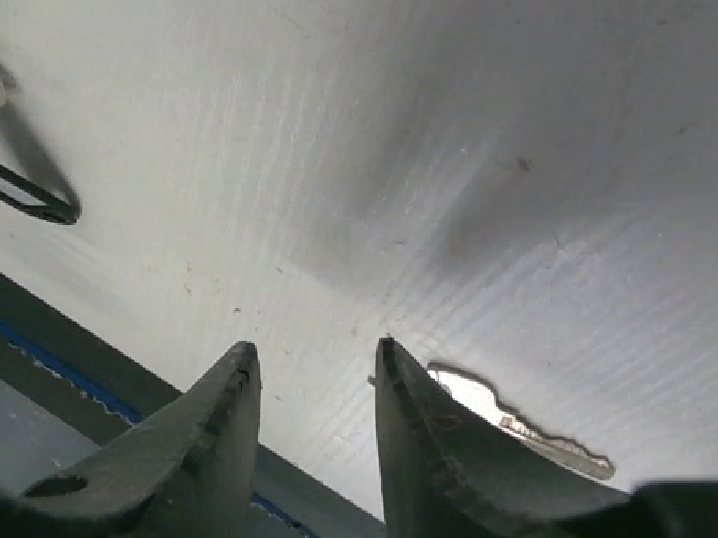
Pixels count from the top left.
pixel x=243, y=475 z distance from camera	4.3 in
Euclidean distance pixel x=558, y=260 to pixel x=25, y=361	10.9 in
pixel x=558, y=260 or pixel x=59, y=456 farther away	Pixel x=59, y=456
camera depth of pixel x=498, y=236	5.5 in
